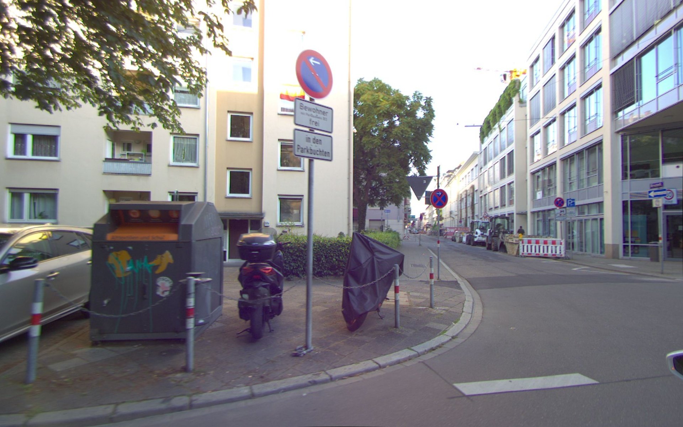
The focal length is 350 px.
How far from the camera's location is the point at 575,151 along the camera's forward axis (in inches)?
908

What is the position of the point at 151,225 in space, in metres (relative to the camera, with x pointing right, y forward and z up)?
(-2.58, 4.67, -0.12)

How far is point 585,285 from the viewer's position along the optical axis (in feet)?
29.4

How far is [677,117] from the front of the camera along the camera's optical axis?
1704cm

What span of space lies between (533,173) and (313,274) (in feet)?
93.4

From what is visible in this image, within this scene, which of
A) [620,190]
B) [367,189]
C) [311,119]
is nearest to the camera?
[311,119]

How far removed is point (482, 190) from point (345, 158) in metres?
37.7

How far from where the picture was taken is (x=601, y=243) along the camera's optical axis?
19.6m

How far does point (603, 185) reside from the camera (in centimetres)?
1929

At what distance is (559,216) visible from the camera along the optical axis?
20.7m

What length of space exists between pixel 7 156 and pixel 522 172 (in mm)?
38710

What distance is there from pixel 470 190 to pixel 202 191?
50.4 m

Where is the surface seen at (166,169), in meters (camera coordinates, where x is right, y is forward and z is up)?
(-8.52, 16.80, 2.13)

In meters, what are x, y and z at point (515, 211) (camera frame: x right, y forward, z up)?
(17.50, 35.68, 0.48)

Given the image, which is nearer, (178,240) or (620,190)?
(178,240)

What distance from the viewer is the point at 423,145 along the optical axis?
27.5m

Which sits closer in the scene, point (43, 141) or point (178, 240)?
point (178, 240)

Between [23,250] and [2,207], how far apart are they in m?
14.9

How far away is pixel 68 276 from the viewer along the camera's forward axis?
516cm

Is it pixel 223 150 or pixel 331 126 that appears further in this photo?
pixel 223 150

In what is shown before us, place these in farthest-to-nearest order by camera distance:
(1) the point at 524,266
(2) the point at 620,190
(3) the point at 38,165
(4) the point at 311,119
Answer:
1. (2) the point at 620,190
2. (3) the point at 38,165
3. (1) the point at 524,266
4. (4) the point at 311,119

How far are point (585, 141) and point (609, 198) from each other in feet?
14.0

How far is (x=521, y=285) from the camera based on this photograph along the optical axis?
30.3 ft
